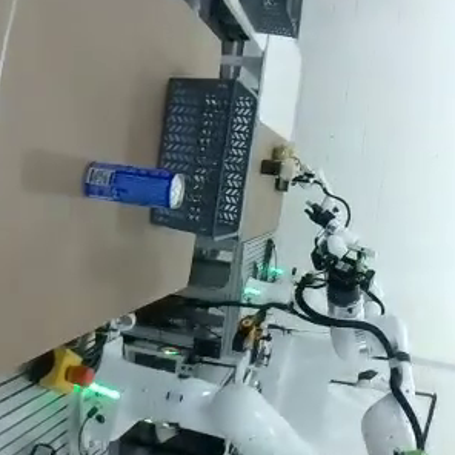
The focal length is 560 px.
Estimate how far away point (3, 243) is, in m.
0.590
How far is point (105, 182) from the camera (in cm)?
75.5
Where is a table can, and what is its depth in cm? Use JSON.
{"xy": [132, 183], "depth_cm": 74.1}
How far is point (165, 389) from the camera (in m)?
1.129
